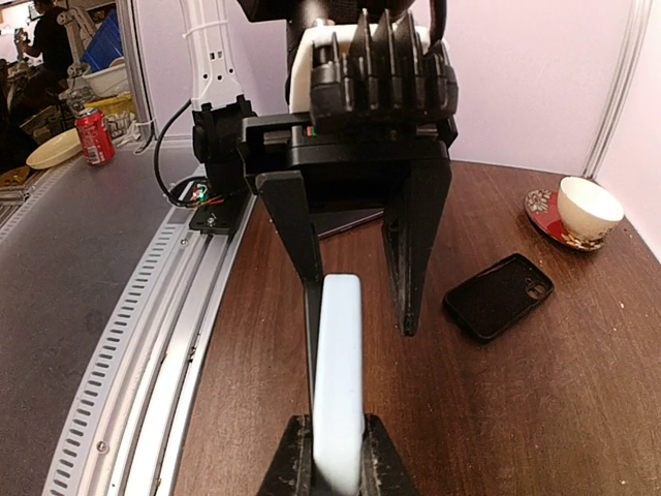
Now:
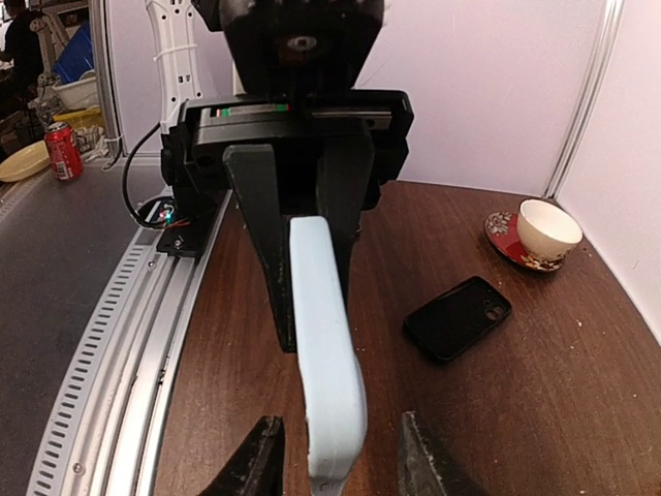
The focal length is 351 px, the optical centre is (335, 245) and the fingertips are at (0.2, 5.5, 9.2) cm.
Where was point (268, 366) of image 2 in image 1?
[302, 343]
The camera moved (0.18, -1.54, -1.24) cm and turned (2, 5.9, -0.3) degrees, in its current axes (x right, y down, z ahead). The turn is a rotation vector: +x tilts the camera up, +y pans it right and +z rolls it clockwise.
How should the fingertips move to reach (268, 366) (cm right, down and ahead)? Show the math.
In image 1: (302, 343)
Lens distortion: small
Without the rotation = (302, 343) rotated by (-2, -5.9, 0.3) degrees = (264, 358)
Disparity in y = 358 - 366 = -8 px, too small to triangulate
Depth by eye ≈ 33.9 cm
Right of the camera ≈ -6.9 cm
Down from the camera ≈ 12.3 cm
Offset = (right, down, depth) - fingertips = (-6.9, 12.3, 33.9) - (0.2, 5.5, 9.2) = (-7.1, 6.8, 24.7) cm
Would closing now pinch that exact spot? no
